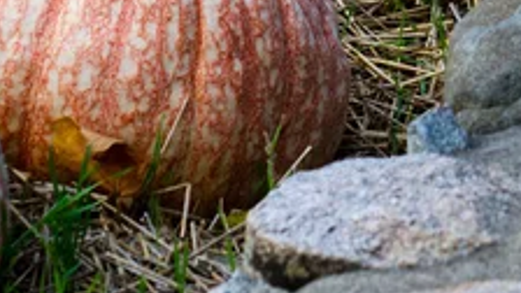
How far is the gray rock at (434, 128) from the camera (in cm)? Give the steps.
Opposite edges: (406, 138), (470, 138)
Physical size ≈ 8.5 cm
Size in pixels = 470 - 406 = 64 px
Focal length ≈ 2140 px
Depth = focal length · physical size / size in pixels = 2140 · 8.5 / 64 = 284.2 cm
